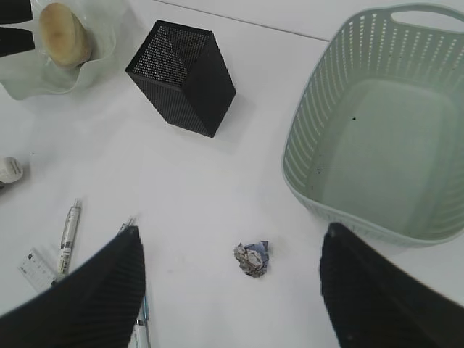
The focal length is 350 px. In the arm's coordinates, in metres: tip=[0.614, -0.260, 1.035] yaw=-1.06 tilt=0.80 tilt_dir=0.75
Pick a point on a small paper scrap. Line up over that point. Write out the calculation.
Small paper scrap: at (251, 257)
Going straight down, the gripper lands at: (287, 270)
Offset right in the image ≈ -0.033 m
Offset up in the image ≈ 0.013 m
Image right, in the arm's axes = (cos(yaw), sin(yaw)) = (cos(-1.06), sin(-1.06)) = (0.489, -0.872)
Image up, in the arm's axes = (-sin(yaw), cos(yaw)) = (0.872, 0.489)
Move = offset right × image right + offset up × image up = -0.033 × (0.489, -0.872) + 0.013 × (0.872, 0.489) = (-0.005, 0.035) m
Goal = tip + move = (0.614, -0.260) + (-0.005, 0.035) = (0.609, -0.225) m
Distance to move = √((-0.005)² + 0.035²) = 0.035 m
Lined up to begin with (within 0.02 m)? 0.035 ≥ 0.02, so no
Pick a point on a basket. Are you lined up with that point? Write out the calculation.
Basket: at (373, 161)
Going straight down, the gripper lands at: (287, 270)
Offset right in the image ≈ 0.096 m
Offset up in the image ≈ 0.108 m
Image right, in the arm's axes = (cos(yaw), sin(yaw)) = (cos(-1.06), sin(-1.06)) = (0.489, -0.872)
Image up, in the arm's axes = (-sin(yaw), cos(yaw)) = (0.872, 0.489)
Move = offset right × image right + offset up × image up = 0.096 × (0.489, -0.872) + 0.108 × (0.872, 0.489) = (0.141, -0.031) m
Goal = tip + move = (0.614, -0.260) + (0.141, -0.031) = (0.755, -0.291) m
Distance to move = √(0.141² + (-0.031)²) = 0.144 m
Lined up (within 0.02 m)? 0.144 ≥ 0.02, so no
